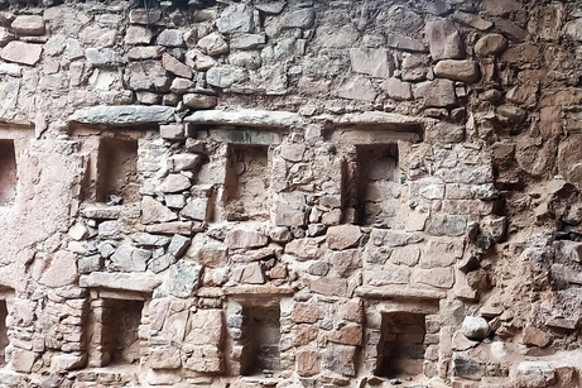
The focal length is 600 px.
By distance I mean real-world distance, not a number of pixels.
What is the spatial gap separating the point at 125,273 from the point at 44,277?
64 centimetres

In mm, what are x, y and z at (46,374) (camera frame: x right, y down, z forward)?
(-1798, 1331, 4458)

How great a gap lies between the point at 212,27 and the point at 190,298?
1.98 meters

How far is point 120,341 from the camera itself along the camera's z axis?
4.62 metres

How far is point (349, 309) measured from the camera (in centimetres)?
399

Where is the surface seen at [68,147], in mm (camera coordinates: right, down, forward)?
(-1656, -347, 4565)

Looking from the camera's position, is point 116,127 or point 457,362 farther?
point 116,127

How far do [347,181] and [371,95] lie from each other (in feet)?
2.01

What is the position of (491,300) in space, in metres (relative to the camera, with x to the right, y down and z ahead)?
(1.30, 0.69, 3.77)

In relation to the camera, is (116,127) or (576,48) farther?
(116,127)

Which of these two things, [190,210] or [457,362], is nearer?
[457,362]

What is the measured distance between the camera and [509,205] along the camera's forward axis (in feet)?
12.8

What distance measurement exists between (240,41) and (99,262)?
1914 mm

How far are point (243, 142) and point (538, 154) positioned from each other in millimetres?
2050

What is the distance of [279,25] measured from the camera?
430cm

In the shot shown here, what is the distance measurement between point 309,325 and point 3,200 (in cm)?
274

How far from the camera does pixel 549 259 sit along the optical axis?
3.70 metres

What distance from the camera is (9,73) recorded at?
15.5ft

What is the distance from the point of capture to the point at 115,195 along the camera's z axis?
467 cm

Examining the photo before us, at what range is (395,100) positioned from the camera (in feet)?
13.4

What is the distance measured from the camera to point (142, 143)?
4.50 m
